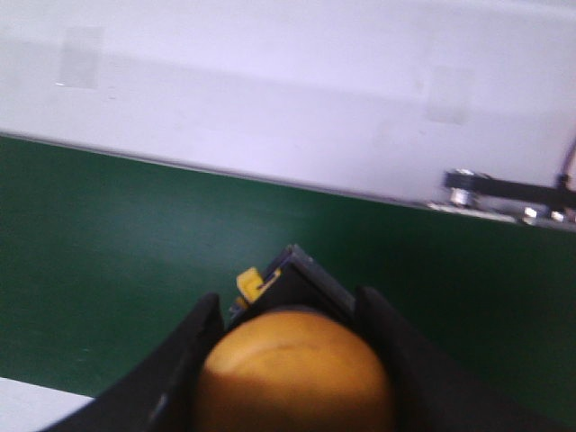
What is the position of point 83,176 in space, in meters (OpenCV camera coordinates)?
(-0.123, -0.017, 0.271)

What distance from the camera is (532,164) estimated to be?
1.013ft

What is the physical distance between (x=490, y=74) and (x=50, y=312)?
1.083ft

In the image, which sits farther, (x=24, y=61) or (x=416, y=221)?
(x=24, y=61)

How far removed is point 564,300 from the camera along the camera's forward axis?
24.4 cm

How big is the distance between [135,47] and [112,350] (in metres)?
0.220

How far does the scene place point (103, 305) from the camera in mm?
271

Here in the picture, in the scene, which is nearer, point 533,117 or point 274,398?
point 274,398

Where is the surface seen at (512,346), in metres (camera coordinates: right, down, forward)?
(0.126, 0.078, 0.248)

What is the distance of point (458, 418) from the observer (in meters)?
0.062

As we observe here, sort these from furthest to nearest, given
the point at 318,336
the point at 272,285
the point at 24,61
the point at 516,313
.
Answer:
the point at 24,61
the point at 516,313
the point at 272,285
the point at 318,336

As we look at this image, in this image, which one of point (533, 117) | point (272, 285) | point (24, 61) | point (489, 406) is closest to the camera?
point (489, 406)

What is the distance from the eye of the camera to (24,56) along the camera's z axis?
34.9cm

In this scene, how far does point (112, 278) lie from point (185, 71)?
0.162m

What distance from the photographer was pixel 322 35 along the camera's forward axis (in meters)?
0.325

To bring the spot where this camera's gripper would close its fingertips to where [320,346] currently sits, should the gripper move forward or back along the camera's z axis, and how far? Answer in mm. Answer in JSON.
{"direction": "back", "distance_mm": 33}

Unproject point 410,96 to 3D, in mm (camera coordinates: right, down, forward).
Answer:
(90, -78, 319)

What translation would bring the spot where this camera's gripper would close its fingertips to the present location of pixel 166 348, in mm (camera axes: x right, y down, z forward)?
(-26, -4, -31)

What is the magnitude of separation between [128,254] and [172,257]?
27 millimetres

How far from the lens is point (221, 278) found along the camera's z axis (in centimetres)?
26.3

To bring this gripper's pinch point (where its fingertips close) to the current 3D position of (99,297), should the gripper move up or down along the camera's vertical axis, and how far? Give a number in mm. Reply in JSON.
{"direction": "down", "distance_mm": 24}

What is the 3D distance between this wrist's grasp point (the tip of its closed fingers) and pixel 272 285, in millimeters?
13

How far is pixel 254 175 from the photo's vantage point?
0.330 m

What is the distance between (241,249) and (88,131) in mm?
171

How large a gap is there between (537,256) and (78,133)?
32.4 centimetres

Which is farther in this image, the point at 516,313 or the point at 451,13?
the point at 451,13

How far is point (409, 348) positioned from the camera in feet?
0.273
